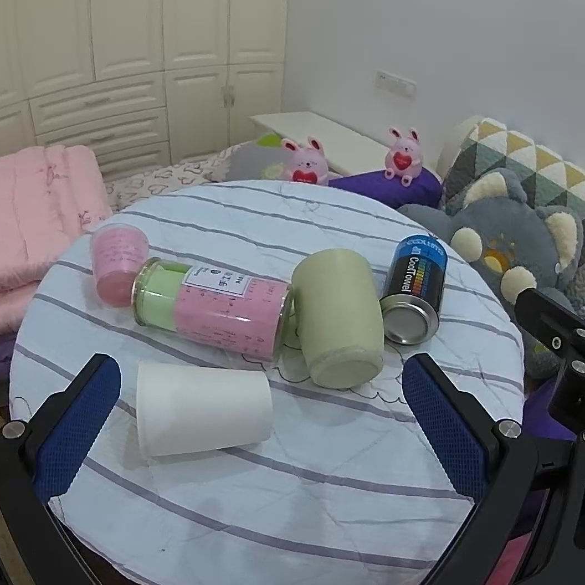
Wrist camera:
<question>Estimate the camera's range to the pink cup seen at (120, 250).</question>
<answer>Roughly 32.4 centimeters.</answer>
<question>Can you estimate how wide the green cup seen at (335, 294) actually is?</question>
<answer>Approximately 6.9 centimeters.</answer>
